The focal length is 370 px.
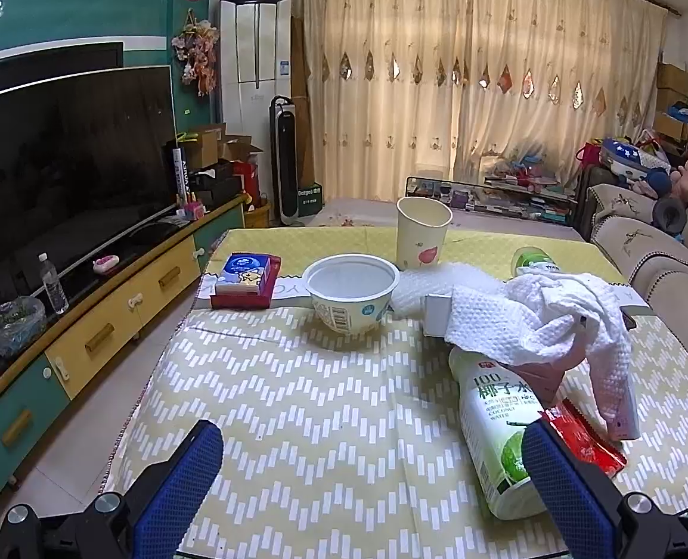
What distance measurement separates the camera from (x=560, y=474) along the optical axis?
7.2cm

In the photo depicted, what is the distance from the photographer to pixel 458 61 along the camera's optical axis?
235.6cm

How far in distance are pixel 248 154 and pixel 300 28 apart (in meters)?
1.23

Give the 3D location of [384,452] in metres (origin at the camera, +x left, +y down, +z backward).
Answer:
(-0.027, 0.120, -0.234)

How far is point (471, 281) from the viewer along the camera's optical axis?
40.5cm

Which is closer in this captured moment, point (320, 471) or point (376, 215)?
point (320, 471)

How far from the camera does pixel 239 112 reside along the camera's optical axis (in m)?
2.34

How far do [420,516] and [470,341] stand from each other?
0.12 m

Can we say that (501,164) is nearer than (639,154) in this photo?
No

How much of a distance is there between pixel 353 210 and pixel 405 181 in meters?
0.70

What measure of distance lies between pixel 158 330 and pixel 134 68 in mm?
1333

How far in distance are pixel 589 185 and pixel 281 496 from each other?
2.64m

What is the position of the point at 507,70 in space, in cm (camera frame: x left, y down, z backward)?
(-119.0, -164.6, -226.4)

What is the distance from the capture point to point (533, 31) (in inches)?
79.59

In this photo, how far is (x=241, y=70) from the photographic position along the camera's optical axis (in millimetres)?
2200

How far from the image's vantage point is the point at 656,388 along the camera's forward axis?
26.3cm

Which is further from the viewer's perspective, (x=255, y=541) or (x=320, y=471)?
(x=320, y=471)

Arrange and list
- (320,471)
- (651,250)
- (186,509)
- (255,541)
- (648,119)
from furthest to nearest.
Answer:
(648,119)
(651,250)
(320,471)
(255,541)
(186,509)

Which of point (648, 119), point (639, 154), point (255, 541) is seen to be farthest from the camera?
point (648, 119)

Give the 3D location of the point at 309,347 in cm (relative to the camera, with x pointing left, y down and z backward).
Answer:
(3.3, 6.4, -34.0)

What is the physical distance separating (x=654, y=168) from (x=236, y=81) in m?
2.85

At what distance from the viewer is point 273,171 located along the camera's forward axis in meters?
2.48

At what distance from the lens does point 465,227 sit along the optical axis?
7.057 ft
